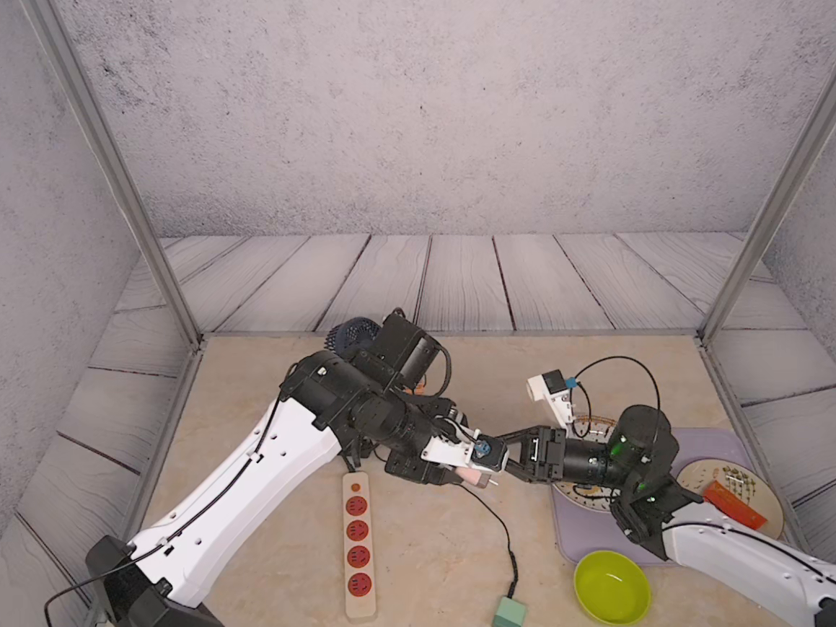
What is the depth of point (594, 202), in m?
1.02
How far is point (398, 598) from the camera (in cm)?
85.7
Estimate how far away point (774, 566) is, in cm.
50.1
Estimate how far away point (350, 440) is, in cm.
50.8
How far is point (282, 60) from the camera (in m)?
0.84
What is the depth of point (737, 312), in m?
1.18
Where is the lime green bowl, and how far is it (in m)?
(614, 590), 0.866 m
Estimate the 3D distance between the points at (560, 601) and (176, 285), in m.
0.96
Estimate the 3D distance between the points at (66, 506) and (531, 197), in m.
0.94
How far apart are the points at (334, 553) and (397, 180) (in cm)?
66.4
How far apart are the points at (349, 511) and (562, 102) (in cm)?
76.6
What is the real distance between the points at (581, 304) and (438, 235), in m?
0.36
